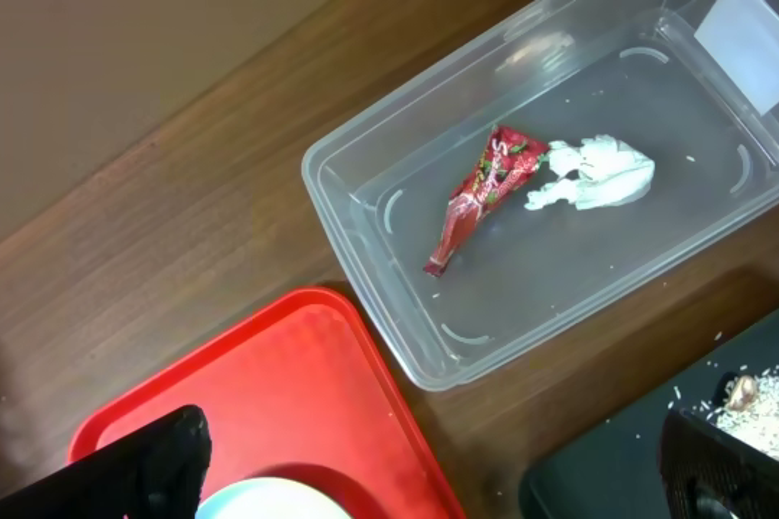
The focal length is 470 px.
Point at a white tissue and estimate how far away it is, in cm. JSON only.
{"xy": [596, 172], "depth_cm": 35.2}
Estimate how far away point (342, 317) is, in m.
0.397
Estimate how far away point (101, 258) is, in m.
0.457
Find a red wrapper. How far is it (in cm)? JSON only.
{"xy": [481, 195], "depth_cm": 37.3}
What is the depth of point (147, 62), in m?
0.413
